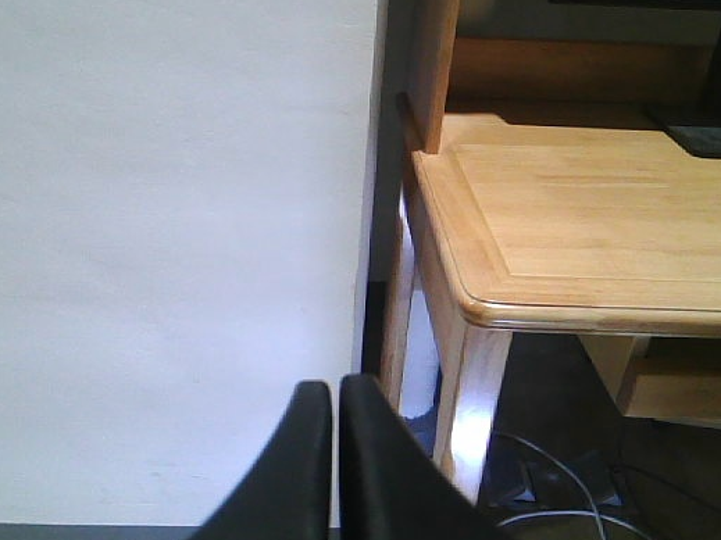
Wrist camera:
1. Depth of the spot at pixel (381, 38) from the viewer (mm)? Answer in a sentence.
The camera is separated from the spot at pixel (381, 38) by 693mm.
2. At what distance from the camera does the spot at pixel (192, 86) appear (mm)? Answer in a sentence.
The distance between the camera and the spot at pixel (192, 86) comes out to 703mm.
3. Report the depth value at the spot at pixel (217, 396). I need it in mm. Answer in a sentence.
In this image, the depth of the spot at pixel (217, 396) is roughly 917mm.
4. Along the viewing direction, how far away is the spot at pixel (334, 170) (mm)? Answer in a sentence.
The range from the camera to the spot at pixel (334, 170) is 757mm.
5. How far into the scene is the spot at pixel (202, 297), counting from the camera (mm)? Answer in a sentence.
The spot at pixel (202, 297) lies at roughly 837mm from the camera.
6. what is distance between the spot at pixel (334, 170) and the spot at pixel (18, 138)
I need it in mm. Answer in a sentence.
Measured point to point, the spot at pixel (334, 170) and the spot at pixel (18, 138) are 338mm apart.
7. Check: the spot at pixel (382, 4) nearer than 300mm to camera?
No.
